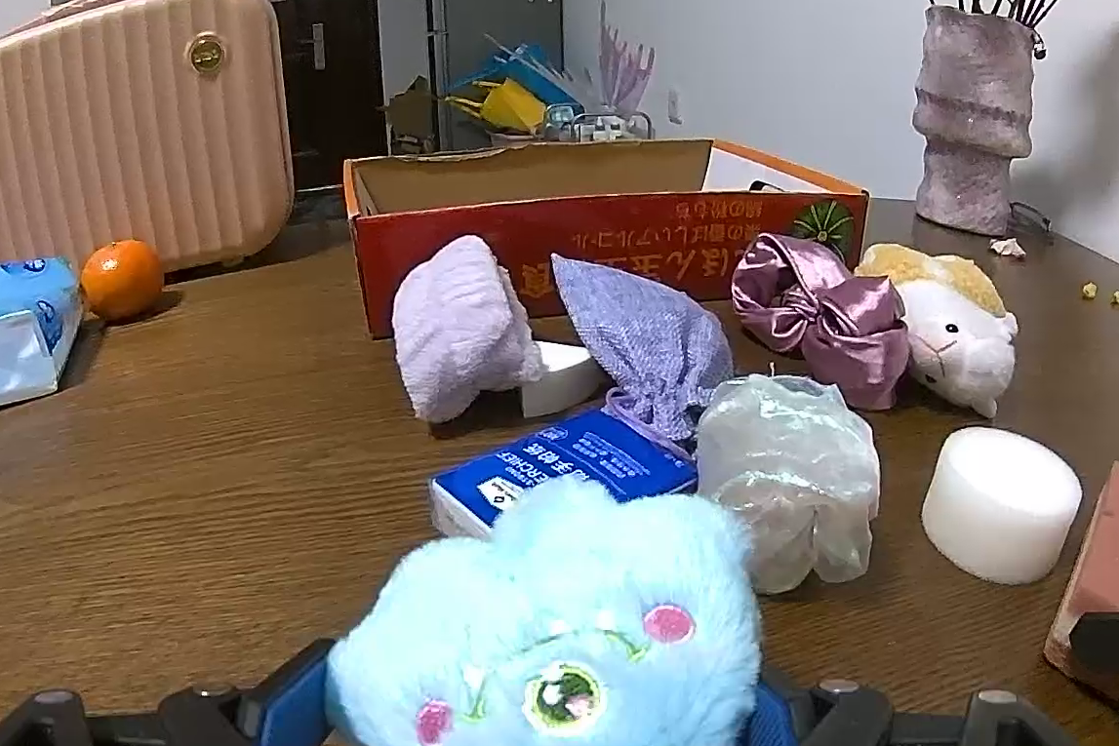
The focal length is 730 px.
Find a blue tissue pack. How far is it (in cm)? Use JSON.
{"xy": [594, 445], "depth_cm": 24.9}
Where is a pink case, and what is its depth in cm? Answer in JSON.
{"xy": [134, 110], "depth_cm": 44.1}
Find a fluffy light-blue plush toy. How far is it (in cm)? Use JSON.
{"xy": [551, 683], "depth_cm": 11.4}
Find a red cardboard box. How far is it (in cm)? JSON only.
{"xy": [670, 212], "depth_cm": 39.6}
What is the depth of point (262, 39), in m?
0.452
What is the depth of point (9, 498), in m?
0.280
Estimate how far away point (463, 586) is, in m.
0.134
